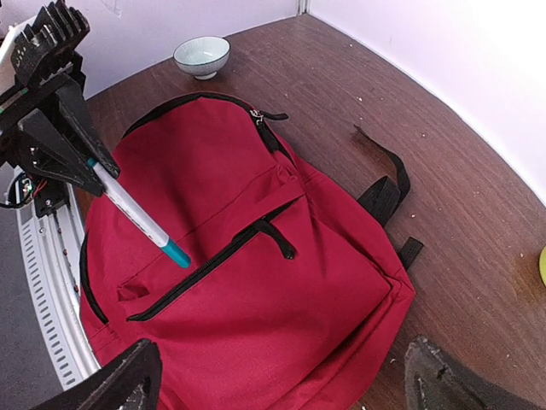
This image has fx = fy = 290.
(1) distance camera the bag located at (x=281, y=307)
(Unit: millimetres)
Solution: 227 millimetres
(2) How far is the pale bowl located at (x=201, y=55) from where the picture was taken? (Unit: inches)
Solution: 20.9 inches
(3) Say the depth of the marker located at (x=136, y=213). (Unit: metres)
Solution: 0.204 metres
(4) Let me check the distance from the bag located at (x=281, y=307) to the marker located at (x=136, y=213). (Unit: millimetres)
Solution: 138 millimetres
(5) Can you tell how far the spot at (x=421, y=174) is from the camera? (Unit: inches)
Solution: 17.0 inches
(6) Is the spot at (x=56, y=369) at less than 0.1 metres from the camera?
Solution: No
